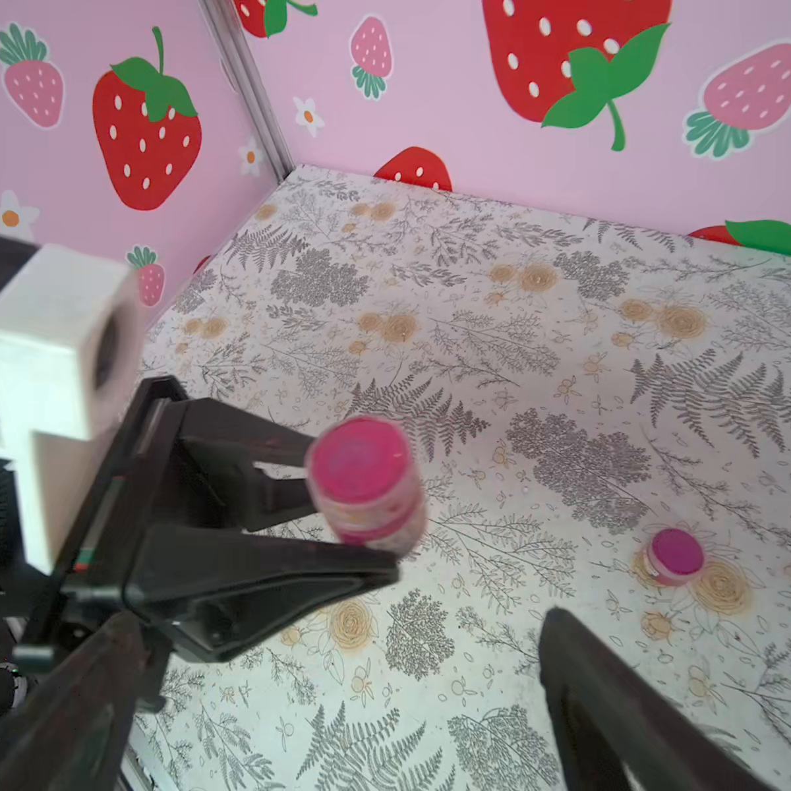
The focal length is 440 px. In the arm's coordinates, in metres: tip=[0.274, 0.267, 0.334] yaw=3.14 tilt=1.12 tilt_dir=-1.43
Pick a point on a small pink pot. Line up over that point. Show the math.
Small pink pot: pixel (673, 556)
Going straight down, the gripper lands at: (458, 715)
Gap right in the image ≈ 0.172 m
Gap up in the image ≈ 0.087 m
Image right, in the arm's axes = (cos(yaw), sin(yaw)) = (cos(3.14), sin(3.14)) = (-1.000, 0.002)
Image up, in the arm's axes = (-sin(yaw), cos(yaw)) = (-0.002, -1.000)
Move = gap right * image right + gap up * image up = 0.172 * (-1.000, 0.002) + 0.087 * (-0.002, -1.000) = (-0.172, -0.087) m
Goal = tip + move = (0.274, 0.267) + (-0.172, -0.087) = (0.102, 0.180) m
Length of the move = sqrt((-0.172)^2 + (-0.087)^2) = 0.193 m
Lined up to begin with (within 0.02 m)? 0.193 >= 0.02, so no
